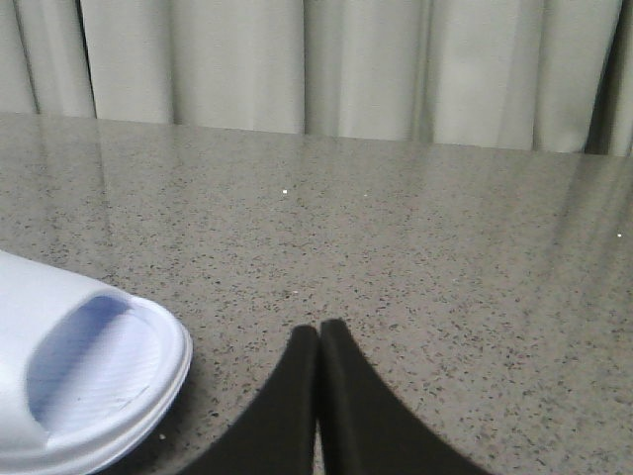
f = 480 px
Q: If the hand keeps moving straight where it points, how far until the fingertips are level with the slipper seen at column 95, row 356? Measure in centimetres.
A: around 7.2cm
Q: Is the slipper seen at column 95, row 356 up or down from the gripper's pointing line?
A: down
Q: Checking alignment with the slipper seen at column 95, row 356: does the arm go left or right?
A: left
